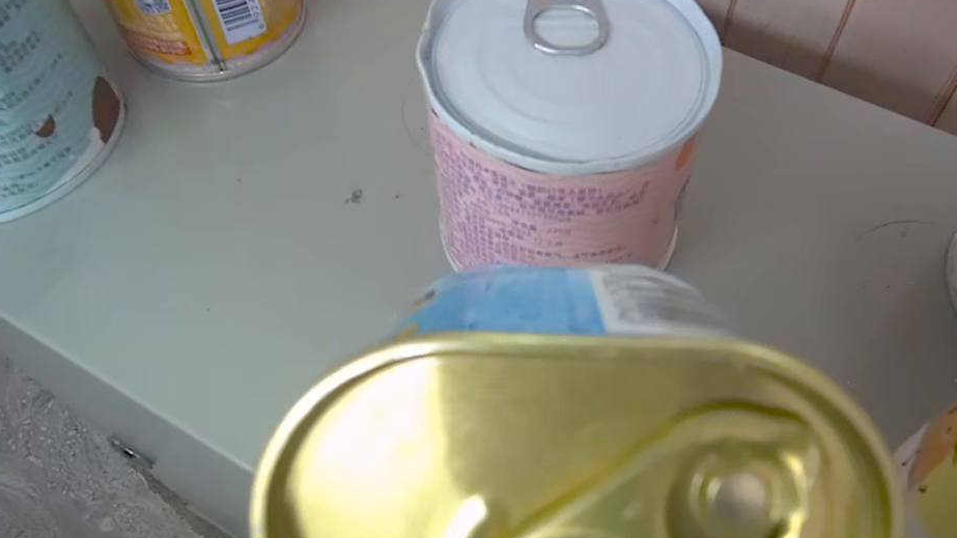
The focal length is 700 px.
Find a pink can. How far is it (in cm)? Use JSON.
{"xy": [569, 48], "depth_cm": 17.2}
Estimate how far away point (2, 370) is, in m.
0.570
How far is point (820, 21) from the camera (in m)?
0.432
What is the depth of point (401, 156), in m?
0.233
